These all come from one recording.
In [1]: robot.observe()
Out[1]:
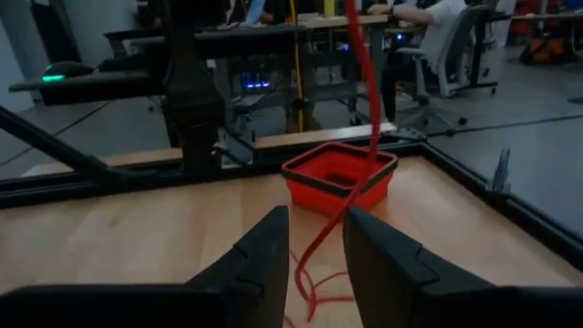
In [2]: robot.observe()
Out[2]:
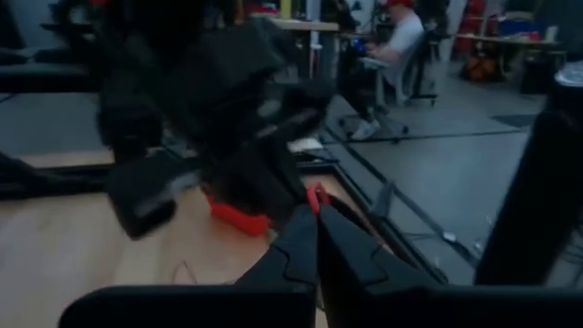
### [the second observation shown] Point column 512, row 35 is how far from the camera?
4529mm

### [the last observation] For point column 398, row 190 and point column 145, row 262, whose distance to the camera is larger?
point column 398, row 190

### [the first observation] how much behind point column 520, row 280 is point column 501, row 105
3098mm

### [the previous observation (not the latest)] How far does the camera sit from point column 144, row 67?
861mm

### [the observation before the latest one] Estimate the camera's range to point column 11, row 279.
327mm

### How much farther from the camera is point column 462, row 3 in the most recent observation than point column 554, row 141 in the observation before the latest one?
2159mm

